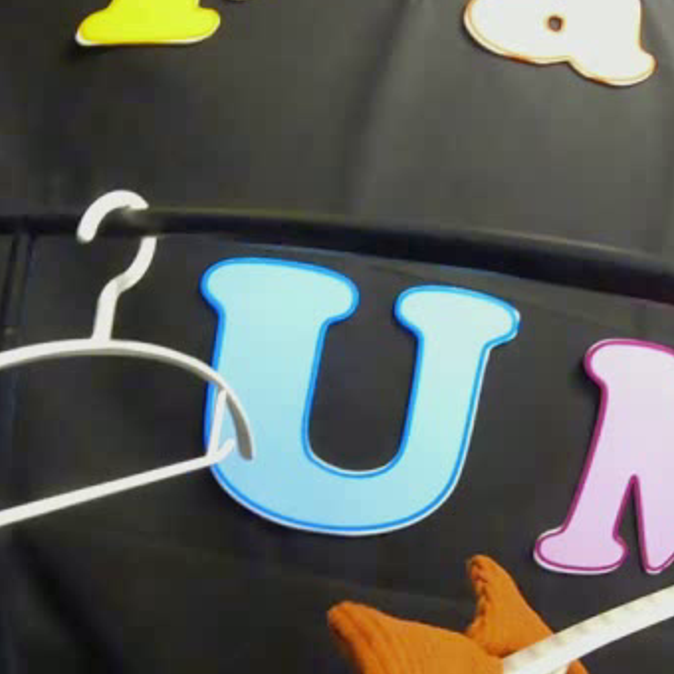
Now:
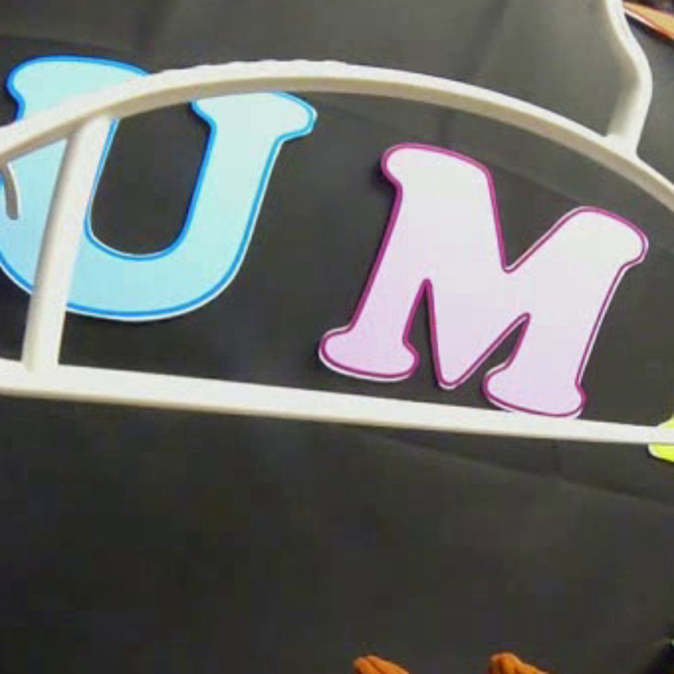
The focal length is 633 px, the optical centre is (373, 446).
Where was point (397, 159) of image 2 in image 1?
[600, 357]
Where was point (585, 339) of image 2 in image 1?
out of view
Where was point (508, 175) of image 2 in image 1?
out of view
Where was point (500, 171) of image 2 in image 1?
out of view
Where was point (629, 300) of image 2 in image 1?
out of view
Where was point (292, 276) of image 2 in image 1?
[510, 479]
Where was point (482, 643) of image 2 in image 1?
out of view
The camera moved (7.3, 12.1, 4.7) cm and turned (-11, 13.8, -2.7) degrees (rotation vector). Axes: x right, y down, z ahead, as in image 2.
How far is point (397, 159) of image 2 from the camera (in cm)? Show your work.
In image 1: (600, 357)
Lens distortion: too large to triangulate
Estimated depth ≈ 62.5 cm
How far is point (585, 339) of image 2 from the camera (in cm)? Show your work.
In image 1: out of view, so can't triangulate
Estimated depth ≈ 76.8 cm
